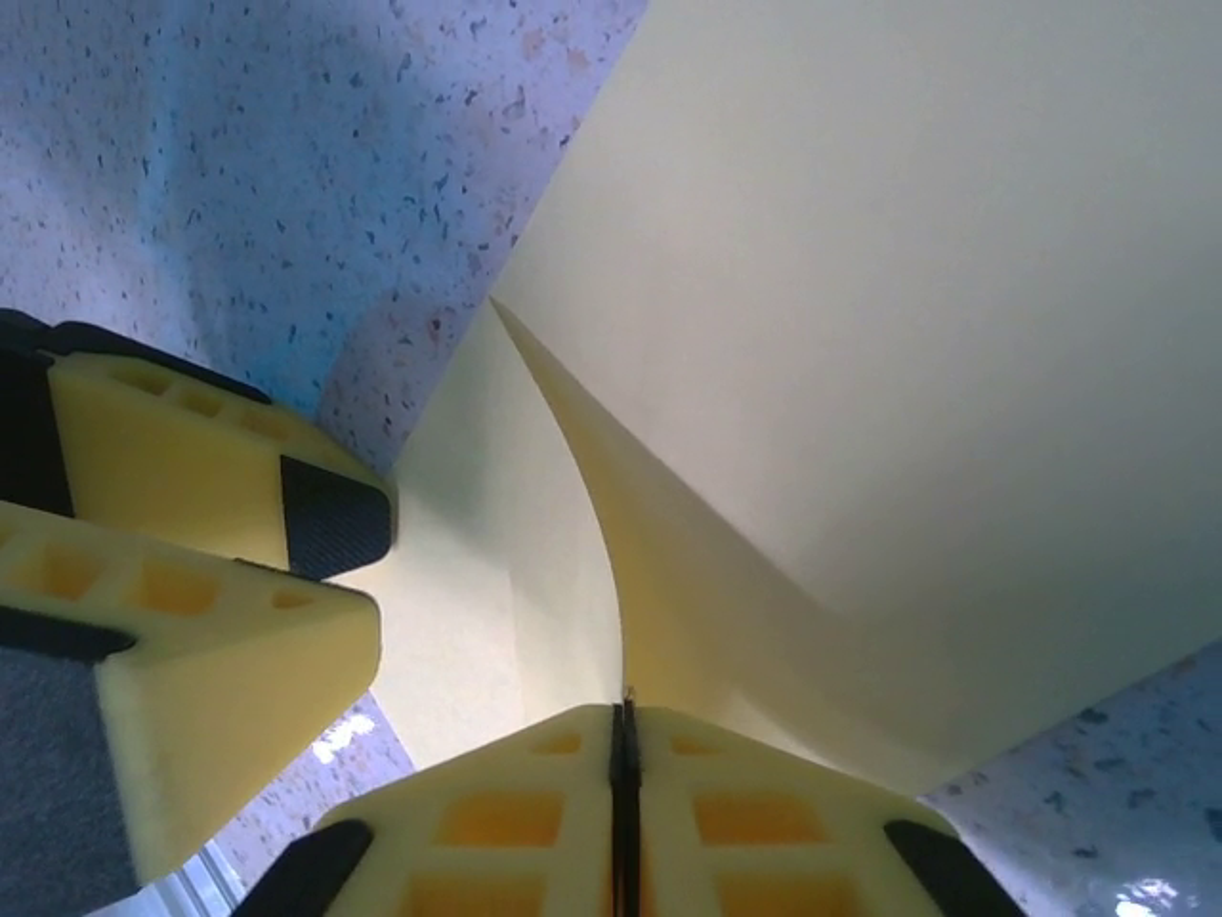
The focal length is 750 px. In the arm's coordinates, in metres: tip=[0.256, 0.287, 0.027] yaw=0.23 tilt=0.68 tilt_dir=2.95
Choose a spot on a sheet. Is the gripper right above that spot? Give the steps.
Sheet: pixel (919, 344)
Going straight down, the gripper lands at: (705, 682)
Offset right in the image: about 0.027 m
Offset up in the image: about 0.049 m
Image right, in the arm's axes = (cos(yaw), sin(yaw)) = (cos(0.23), sin(0.23)) = (0.974, 0.228)
Image up, in the arm's axes = (-sin(yaw), cos(yaw)) = (-0.228, 0.974)
Move = offset right * image right + offset up * image up = 0.027 * (0.974, 0.228) + 0.049 * (-0.228, 0.974) = (0.015, 0.054) m
Target = tip + move = (0.256, 0.287) + (0.015, 0.054) = (0.271, 0.341) m
Length of the move = sqrt(0.015^2 + 0.054^2) = 0.056 m
Lined up (within 0.02 m)? 0.056 >= 0.02, so no
